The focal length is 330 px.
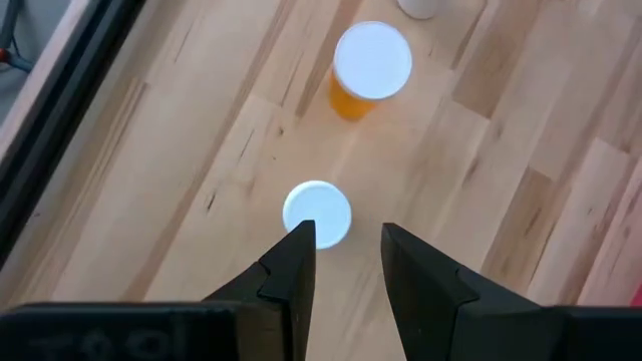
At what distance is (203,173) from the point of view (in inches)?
9.28

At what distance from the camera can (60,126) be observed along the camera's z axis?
0.217 meters

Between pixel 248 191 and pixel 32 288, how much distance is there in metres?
0.162

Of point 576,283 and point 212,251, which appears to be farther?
point 576,283

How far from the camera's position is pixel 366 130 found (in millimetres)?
249

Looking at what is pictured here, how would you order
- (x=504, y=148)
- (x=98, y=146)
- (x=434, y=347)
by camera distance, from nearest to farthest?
1. (x=434, y=347)
2. (x=98, y=146)
3. (x=504, y=148)

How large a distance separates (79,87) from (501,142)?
0.312 metres

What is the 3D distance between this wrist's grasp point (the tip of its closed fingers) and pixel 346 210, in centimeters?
6.6

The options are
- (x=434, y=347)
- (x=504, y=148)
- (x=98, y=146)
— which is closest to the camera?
(x=434, y=347)

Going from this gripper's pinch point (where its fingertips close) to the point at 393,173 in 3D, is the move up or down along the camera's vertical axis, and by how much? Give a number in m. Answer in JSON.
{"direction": "up", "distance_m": 0.026}

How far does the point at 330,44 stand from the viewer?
247mm

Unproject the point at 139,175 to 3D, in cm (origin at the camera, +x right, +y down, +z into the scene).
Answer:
(-13.1, -0.5, 23.1)

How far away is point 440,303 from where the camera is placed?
0.068m

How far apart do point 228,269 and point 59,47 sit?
18.7 centimetres

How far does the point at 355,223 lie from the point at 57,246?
212mm

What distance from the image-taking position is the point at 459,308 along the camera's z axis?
0.061m

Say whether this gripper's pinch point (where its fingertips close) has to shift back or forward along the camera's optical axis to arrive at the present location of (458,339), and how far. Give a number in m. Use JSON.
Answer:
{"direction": "back", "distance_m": 0.048}

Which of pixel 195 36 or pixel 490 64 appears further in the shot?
pixel 490 64

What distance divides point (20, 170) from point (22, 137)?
2.2 centimetres

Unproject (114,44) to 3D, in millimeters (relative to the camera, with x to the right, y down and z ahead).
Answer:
(-148, -98, 228)

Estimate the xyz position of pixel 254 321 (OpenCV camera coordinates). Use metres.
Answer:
(-0.009, 0.019, 0.044)

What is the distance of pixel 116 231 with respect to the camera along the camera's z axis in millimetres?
229

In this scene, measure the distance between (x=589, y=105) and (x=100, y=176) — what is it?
15.22 inches

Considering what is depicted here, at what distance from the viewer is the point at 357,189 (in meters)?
0.247

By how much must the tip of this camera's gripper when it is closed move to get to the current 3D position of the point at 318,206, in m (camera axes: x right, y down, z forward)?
(-0.013, -0.007, 0.064)

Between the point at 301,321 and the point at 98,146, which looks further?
the point at 98,146

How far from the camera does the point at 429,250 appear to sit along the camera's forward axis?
85 millimetres
